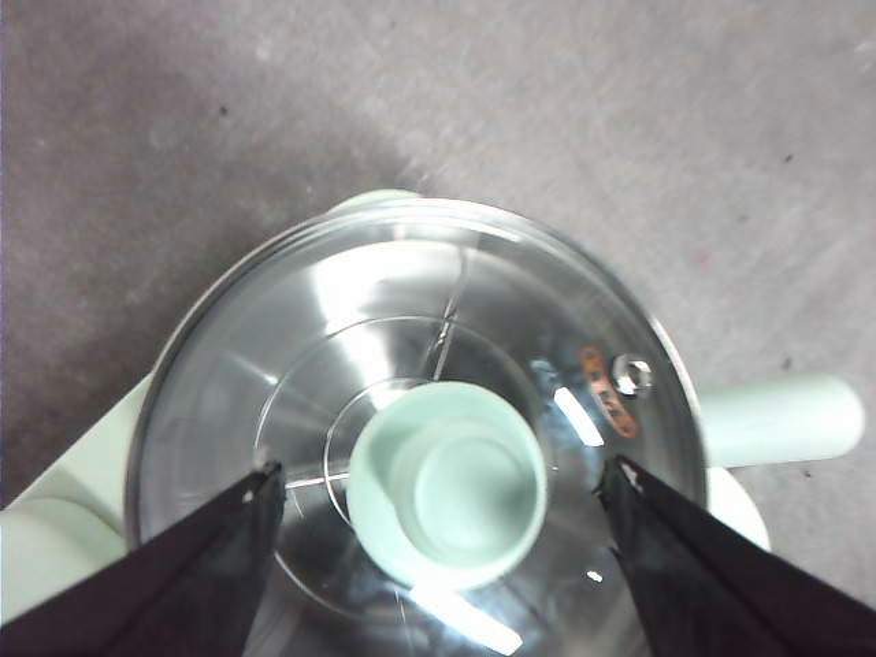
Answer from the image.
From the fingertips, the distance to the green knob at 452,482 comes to 0.005 meters.
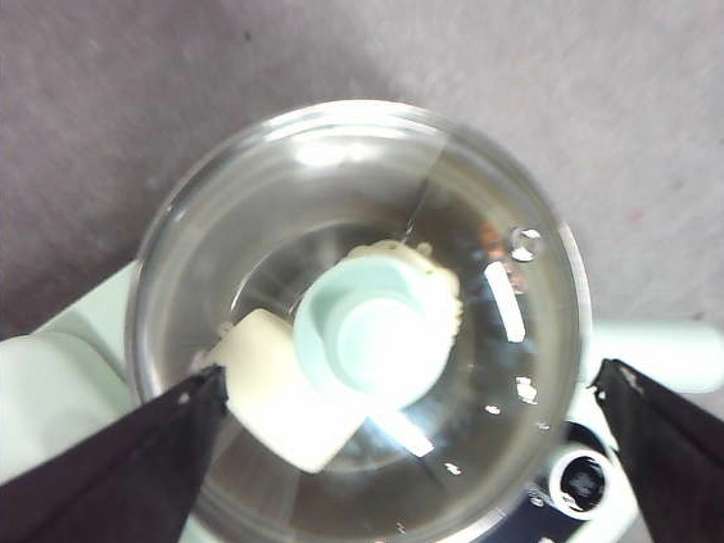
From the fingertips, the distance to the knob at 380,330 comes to 0.041 meters.
